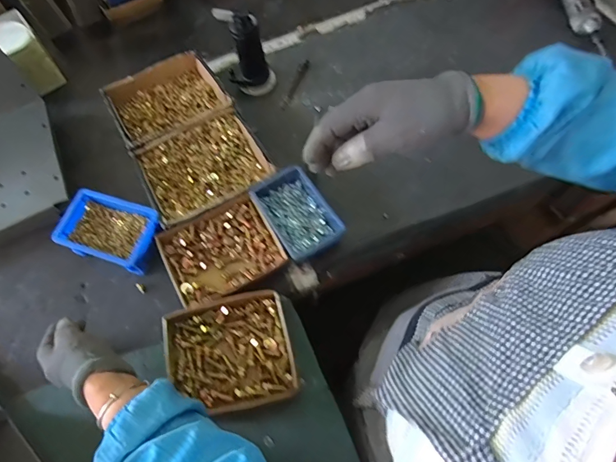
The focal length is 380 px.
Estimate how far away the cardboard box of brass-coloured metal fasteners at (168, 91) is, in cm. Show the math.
Opposite edges: (114, 119), (213, 74)
Physical span ≈ 21.5 cm
Span in pixels = sqrt((213 - 114)^2 + (119 - 74)^2) = 109 px
Depth = focal length * physical span / span in pixels = 380 * 21.5 / 109 = 75.0 cm
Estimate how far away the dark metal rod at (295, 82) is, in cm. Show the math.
Opposite edges: (307, 59), (282, 109)
Physical span ≈ 11.4 cm
Span in pixels = sqrt((307 - 282)^2 + (109 - 59)^2) = 56 px
Depth = focal length * physical span / span in pixels = 380 * 11.4 / 56 = 77.4 cm
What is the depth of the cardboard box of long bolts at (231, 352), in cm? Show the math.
Opposite edges: (166, 367), (289, 338)
Physical span ≈ 17.8 cm
Span in pixels = sqrt((289 - 166)^2 + (367 - 338)^2) = 126 px
Depth = focal length * physical span / span in pixels = 380 * 17.8 / 126 = 53.7 cm
